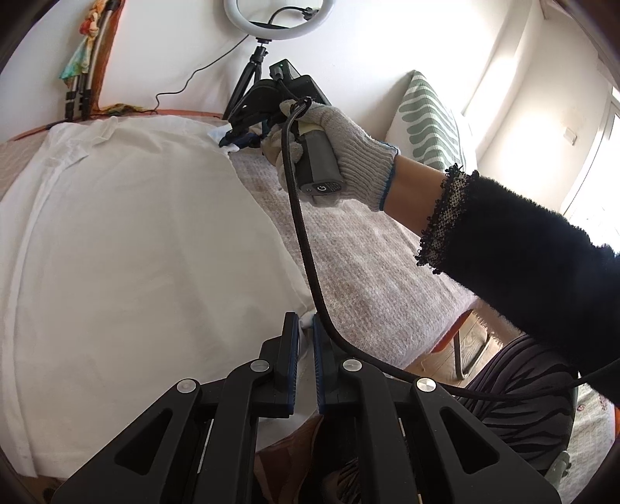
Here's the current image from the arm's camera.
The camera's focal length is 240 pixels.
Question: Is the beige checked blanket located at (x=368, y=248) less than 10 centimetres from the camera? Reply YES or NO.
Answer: NO

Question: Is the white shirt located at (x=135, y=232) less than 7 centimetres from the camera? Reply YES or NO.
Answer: NO

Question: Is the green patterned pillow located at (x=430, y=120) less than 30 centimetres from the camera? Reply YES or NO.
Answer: NO

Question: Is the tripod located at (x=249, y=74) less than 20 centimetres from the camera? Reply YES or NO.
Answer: NO

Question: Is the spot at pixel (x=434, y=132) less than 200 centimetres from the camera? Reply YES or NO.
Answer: YES

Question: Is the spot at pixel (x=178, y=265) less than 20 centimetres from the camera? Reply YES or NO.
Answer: YES

